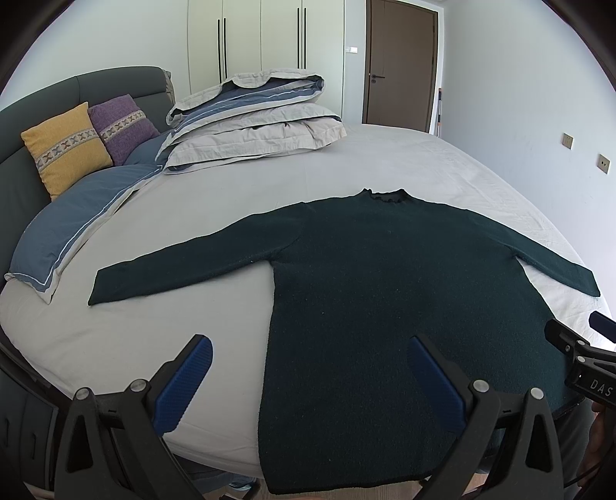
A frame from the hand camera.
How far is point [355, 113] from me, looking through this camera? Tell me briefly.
243.8 cm, roughly.

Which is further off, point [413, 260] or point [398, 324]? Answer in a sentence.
Point [413, 260] is more distant.

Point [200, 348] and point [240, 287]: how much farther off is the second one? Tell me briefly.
By about 23.7 cm.

